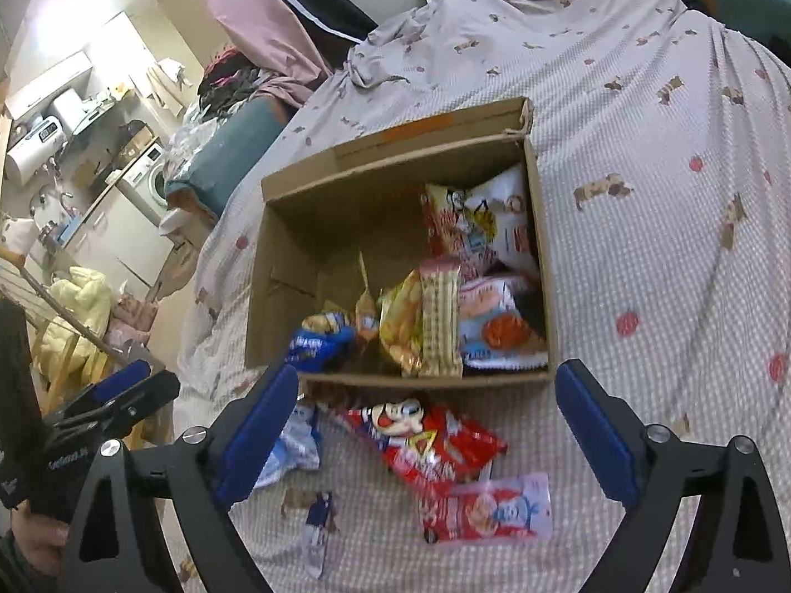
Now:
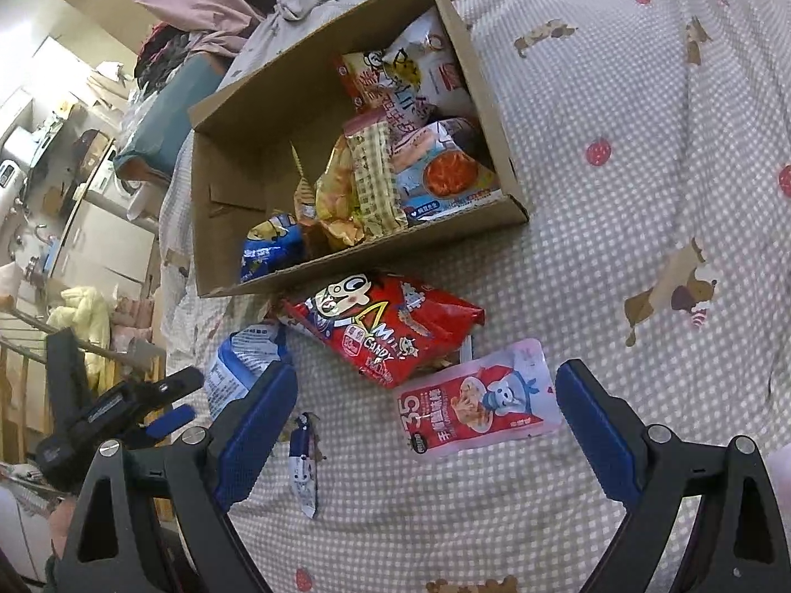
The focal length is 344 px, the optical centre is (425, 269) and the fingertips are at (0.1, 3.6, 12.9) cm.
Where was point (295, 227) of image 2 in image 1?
[350, 330]
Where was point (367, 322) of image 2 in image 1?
[420, 447]
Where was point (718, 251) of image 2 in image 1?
[703, 423]
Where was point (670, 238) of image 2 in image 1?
[667, 410]
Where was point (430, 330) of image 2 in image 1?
[463, 455]
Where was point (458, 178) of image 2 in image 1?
[511, 338]
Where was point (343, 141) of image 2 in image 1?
[416, 275]
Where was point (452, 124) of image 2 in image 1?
[515, 285]
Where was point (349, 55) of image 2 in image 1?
[433, 187]
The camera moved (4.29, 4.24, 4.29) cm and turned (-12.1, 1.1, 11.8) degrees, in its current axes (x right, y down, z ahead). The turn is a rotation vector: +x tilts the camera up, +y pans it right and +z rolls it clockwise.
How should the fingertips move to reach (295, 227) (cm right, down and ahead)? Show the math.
Match in image 1: (350, 330)
Lens distortion: too large to triangulate
Estimated depth ≈ 30.2 cm
Right of the camera ≈ -12.1 cm
Down from the camera ≈ -3.8 cm
Offset = (right, down, depth) − fingertips = (-12.1, -3.8, 30.2) − (0.1, 3.6, 12.9) = (-12.2, -7.4, 17.3) cm
Would closing now pinch that exact spot? no
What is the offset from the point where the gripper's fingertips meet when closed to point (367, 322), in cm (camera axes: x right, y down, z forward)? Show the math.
Match in image 1: (420, 447)
Lens distortion: large, but it has little effect on this depth
Without the rotation = (420, 447) rotated by (12.1, -1.1, -11.8) degrees = (441, 361)
Shift in x = 441 − 367 = 74 px
Pixels from centre = 441 − 425 = 16 px
Depth = (focal length × move right − pixels from centre × move ahead) / shift = (344 × 4.29 − 16 × 4.29) / 74 = (1475.76 − 68.64) / 74 = 1407.12 / 74 = 19.0 cm
Right of the camera = (x − centre x) × depth / focal length = (367 − 425) × 19.0 / 344 = -3.2 cm
Down from the camera = (y − centre y) × depth / focal length = (322 − 269) × 19.0 / 344 = 2.9 cm
Offset = (right, down, depth) − fingertips = (-3.2, 2.9, 19.0) − (0.1, 3.6, 12.9) = (-3.3, -0.7, 6.1) cm
Would closing now pinch that exact spot? no
